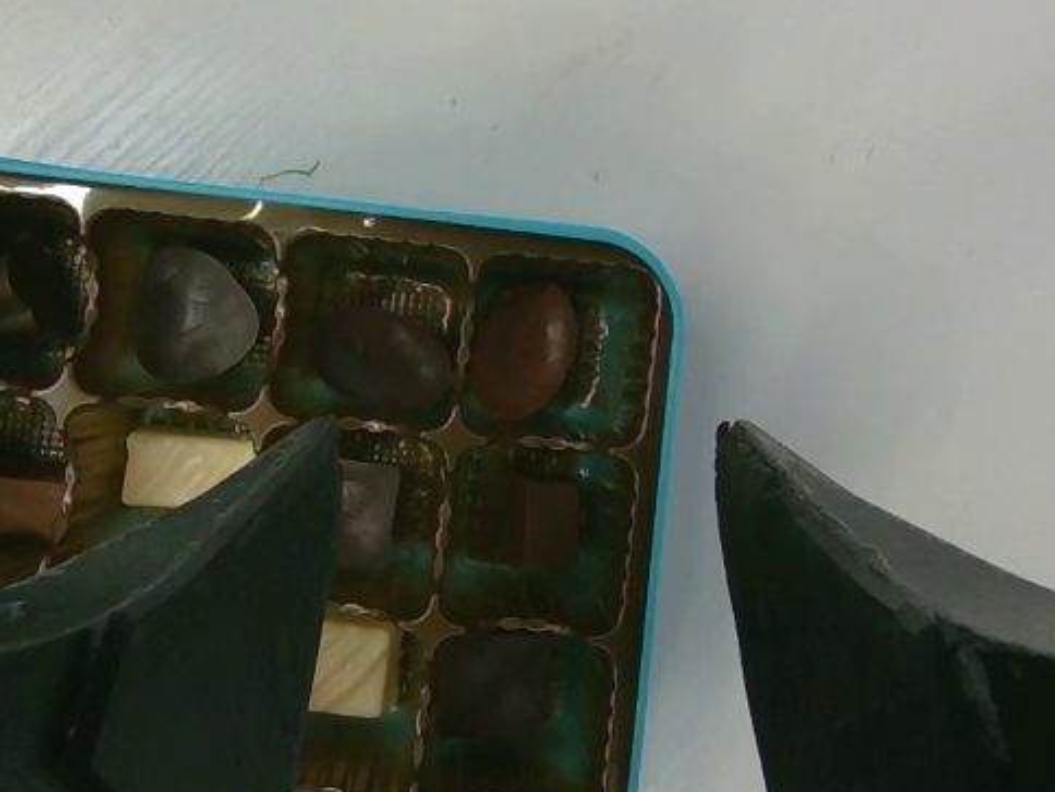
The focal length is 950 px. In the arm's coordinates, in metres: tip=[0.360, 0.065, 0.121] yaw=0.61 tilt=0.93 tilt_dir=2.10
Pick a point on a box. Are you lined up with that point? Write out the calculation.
Box: pixel (655, 465)
Where the gripper would land, going straight down: (498, 418)
Offset right in the image ≈ 0.033 m
Offset up in the image ≈ -0.010 m
Image right, in the arm's axes = (cos(yaw), sin(yaw)) = (cos(0.61), sin(0.61)) = (0.820, 0.573)
Image up, in the arm's axes = (-sin(yaw), cos(yaw)) = (-0.573, 0.820)
Move = offset right × image right + offset up × image up = 0.033 × (0.820, 0.573) + (-0.010) × (-0.573, 0.820) = (0.033, 0.011) m
New position = tip + move = (0.360, 0.065) + (0.033, 0.011) = (0.393, 0.076) m
Distance to move = √(0.033² + 0.011²) = 0.035 m
Lined up (within 0.02 m)? 0.035 ≥ 0.02, so no
